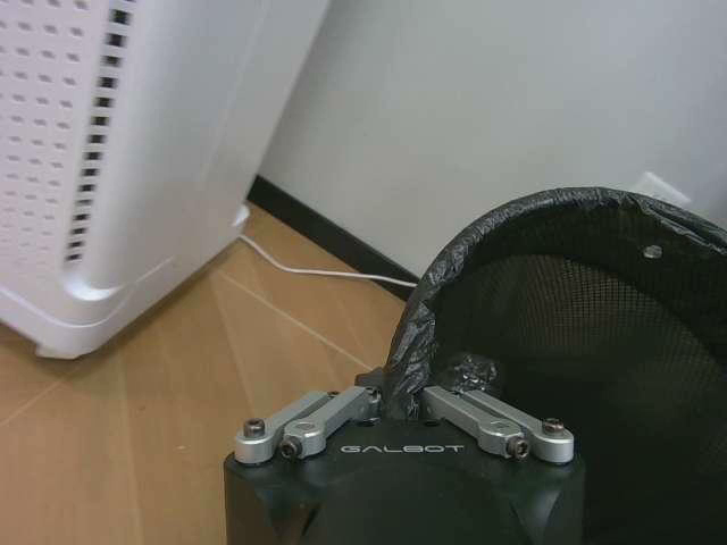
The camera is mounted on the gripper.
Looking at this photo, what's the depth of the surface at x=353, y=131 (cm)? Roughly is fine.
80 centimeters
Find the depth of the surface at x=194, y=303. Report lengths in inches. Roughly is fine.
25 inches
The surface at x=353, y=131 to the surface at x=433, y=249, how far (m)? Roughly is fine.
0.26 meters
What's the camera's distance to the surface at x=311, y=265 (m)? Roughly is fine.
0.84 meters
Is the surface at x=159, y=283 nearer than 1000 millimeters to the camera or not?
Yes
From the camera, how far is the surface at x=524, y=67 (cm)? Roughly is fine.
69 centimeters
